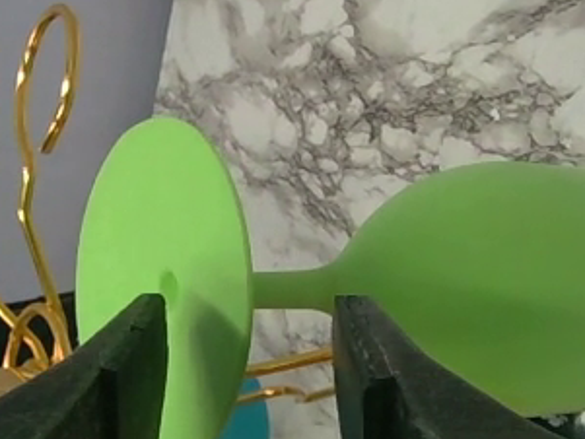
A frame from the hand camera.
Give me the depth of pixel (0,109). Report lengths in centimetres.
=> Maybe 78.1 centimetres.
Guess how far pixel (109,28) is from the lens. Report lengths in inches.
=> 32.6 inches or so.
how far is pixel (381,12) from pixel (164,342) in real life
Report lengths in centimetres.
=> Roughly 45.7 centimetres.
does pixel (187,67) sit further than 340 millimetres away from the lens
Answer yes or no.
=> yes
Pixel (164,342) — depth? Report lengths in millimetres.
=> It's 147 millimetres away.
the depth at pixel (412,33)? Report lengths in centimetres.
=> Roughly 53.2 centimetres.
